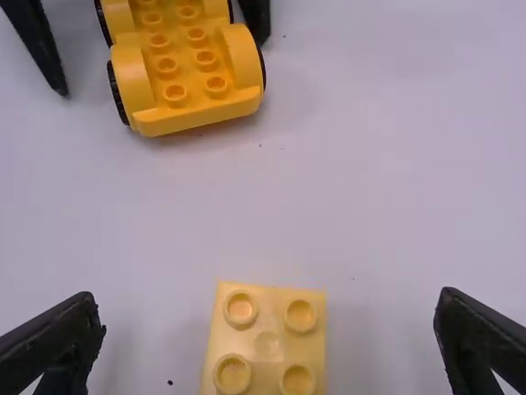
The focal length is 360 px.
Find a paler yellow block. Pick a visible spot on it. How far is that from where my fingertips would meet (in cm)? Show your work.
Where the fingertips would meet: pixel (267, 310), depth ≈ 9.5 cm
Paler yellow block: pixel (267, 342), depth ≈ 9.6 cm
Forward = object depth - fingertip depth = 9.6 - 9.5 = 0.1 cm
Right of the fingertips ≈ 0.0 cm
Down from the fingertips ≈ 0.9 cm
Total distance = √(forward² + right² + down²) = √(0.1² + 0.0² + 0.9²) = 0.9 cm
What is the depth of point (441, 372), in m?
0.113
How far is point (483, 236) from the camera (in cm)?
13.8
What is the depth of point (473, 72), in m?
0.188
